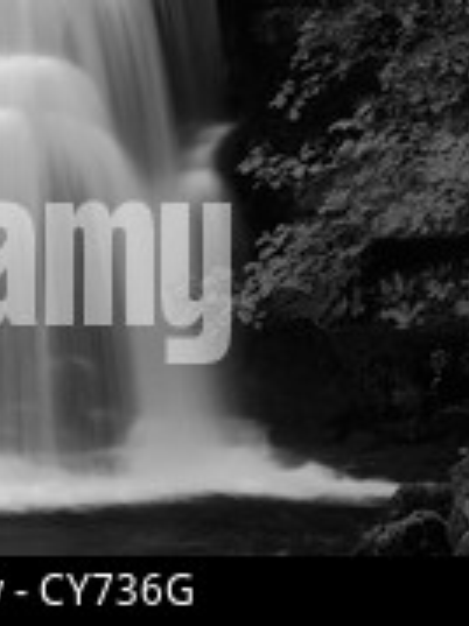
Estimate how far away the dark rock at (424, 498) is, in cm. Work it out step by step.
Opposite edges: (388, 502), (453, 499)
Real size ≈ 38.4 cm
Apparent size = sqrt((453 - 388)^2 + (502 - 499)^2) = 65 px
Focal length ≈ 1330 px
Depth = focal length * real size / apparent size = 1330 * 38.4 / 65 = 785.7 cm
